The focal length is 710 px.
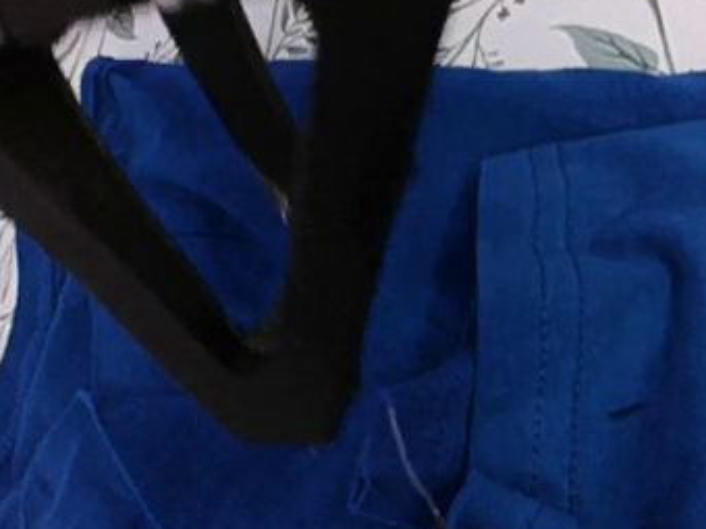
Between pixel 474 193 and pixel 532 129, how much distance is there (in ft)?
0.067

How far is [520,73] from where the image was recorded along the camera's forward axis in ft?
0.556

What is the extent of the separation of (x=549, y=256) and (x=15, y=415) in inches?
8.06

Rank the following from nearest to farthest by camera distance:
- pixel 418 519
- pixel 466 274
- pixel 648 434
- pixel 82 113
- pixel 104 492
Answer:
pixel 82 113, pixel 648 434, pixel 418 519, pixel 466 274, pixel 104 492

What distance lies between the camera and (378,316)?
6.55 inches

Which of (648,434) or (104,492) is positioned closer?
(648,434)

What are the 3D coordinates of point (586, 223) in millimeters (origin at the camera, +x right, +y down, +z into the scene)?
(45, -8, 130)

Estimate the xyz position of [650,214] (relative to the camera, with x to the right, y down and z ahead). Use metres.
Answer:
(0.054, -0.009, 0.121)

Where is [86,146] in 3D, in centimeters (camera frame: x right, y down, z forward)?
(-3.0, -1.2, 7.4)

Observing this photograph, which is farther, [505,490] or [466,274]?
[466,274]

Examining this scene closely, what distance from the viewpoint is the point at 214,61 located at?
0.405ft

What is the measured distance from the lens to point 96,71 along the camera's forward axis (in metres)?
0.250

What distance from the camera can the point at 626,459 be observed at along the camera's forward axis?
0.351 feet

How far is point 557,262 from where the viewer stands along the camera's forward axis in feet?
0.411

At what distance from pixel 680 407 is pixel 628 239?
0.033 metres

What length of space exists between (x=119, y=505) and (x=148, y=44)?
0.185m

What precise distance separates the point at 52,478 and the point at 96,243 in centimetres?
16.6

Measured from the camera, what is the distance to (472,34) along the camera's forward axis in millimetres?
193

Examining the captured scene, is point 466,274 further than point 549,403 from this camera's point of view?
Yes

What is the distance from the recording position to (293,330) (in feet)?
0.262

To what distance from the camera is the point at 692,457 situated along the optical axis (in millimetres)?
99

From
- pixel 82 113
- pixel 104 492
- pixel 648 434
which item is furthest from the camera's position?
pixel 104 492

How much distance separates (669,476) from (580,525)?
0.016 m
